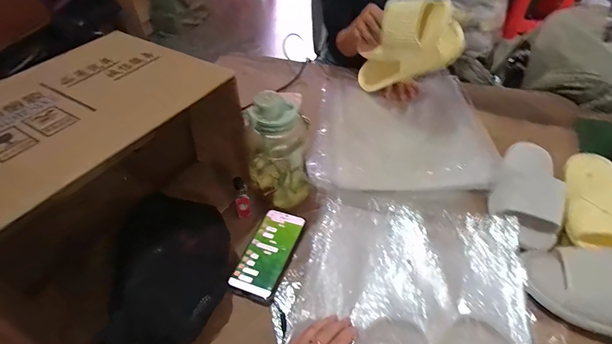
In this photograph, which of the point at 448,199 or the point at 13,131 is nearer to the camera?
the point at 13,131

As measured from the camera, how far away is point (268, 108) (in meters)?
0.520

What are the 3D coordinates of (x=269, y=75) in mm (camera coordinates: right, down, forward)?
(-104, -278, 1003)

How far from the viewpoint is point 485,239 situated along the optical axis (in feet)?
1.820

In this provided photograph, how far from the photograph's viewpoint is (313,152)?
766mm

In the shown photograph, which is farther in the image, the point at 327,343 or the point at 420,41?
the point at 420,41

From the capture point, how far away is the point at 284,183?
624 millimetres

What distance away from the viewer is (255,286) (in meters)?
0.536

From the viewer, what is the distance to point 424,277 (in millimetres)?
535

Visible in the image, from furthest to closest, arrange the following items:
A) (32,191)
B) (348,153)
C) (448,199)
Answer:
1. (348,153)
2. (448,199)
3. (32,191)

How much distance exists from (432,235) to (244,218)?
331mm

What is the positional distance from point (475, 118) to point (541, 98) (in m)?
0.196

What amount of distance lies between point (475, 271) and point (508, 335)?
92mm

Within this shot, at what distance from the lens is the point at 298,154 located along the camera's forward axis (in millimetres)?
592

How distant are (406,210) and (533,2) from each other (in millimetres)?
2428

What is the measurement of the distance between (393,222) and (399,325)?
17.2 centimetres

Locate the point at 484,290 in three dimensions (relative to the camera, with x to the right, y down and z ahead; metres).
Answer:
(0.260, 0.174, 0.510)

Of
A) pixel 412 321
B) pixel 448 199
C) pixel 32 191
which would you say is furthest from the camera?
pixel 448 199

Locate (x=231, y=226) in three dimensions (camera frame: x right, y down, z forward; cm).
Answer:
(-13.7, 10.0, 64.1)

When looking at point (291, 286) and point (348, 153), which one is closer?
point (291, 286)

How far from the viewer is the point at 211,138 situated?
2.316 feet

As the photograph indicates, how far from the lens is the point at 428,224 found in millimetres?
588

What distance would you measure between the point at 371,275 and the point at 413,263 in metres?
0.071
